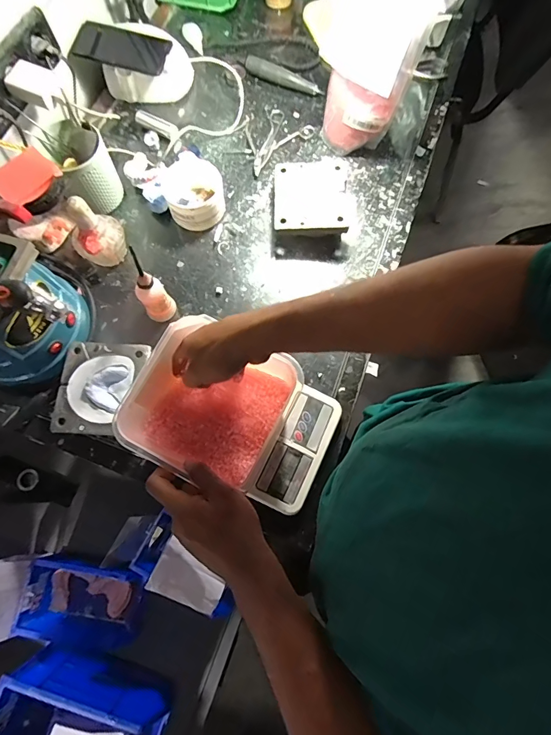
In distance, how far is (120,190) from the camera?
0.659m

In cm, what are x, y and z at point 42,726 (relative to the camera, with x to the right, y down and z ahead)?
(-35.5, 54.7, 59.9)

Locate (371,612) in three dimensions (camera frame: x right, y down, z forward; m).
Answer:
(0.061, 0.156, 0.250)

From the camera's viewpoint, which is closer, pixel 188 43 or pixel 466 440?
pixel 466 440

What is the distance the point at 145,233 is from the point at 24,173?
0.612 ft

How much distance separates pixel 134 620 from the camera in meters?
0.627

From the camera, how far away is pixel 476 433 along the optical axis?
9.30 inches

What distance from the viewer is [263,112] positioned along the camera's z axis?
0.744 metres

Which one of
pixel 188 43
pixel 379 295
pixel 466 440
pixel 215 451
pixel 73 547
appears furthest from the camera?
pixel 188 43

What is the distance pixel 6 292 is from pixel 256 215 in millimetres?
403

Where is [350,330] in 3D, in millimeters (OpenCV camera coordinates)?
(67, -33, 353)

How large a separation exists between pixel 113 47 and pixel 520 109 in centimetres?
175.6

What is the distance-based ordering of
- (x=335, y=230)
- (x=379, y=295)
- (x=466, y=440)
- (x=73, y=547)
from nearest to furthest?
1. (x=466, y=440)
2. (x=379, y=295)
3. (x=335, y=230)
4. (x=73, y=547)

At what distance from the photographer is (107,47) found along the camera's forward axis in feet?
2.224

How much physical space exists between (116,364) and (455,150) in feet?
4.384

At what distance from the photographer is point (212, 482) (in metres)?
0.391

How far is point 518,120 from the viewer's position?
1698mm

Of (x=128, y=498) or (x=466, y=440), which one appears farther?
(x=128, y=498)

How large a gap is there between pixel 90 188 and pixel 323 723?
696 millimetres

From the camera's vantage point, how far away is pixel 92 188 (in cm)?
60.3

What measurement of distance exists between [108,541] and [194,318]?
0.439 metres

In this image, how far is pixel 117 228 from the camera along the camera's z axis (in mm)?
605
